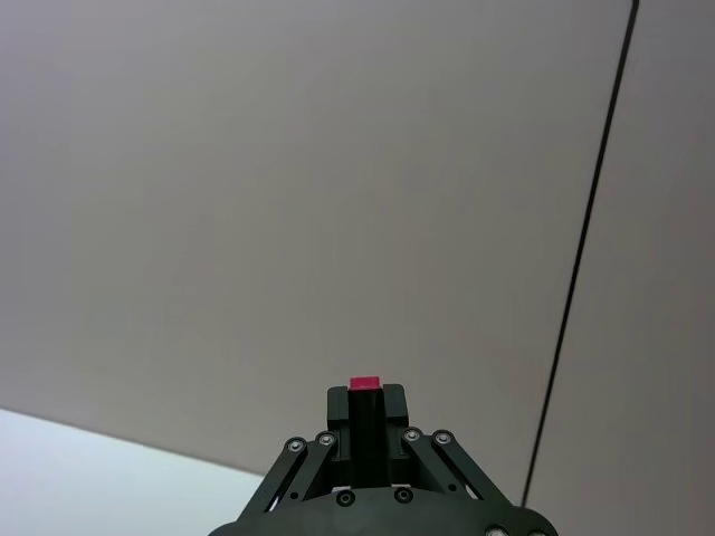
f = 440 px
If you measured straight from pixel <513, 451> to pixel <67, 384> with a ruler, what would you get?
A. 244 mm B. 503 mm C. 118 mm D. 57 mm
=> B
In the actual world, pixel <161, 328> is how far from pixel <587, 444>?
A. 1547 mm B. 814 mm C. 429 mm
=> C
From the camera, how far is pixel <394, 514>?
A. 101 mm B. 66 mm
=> A
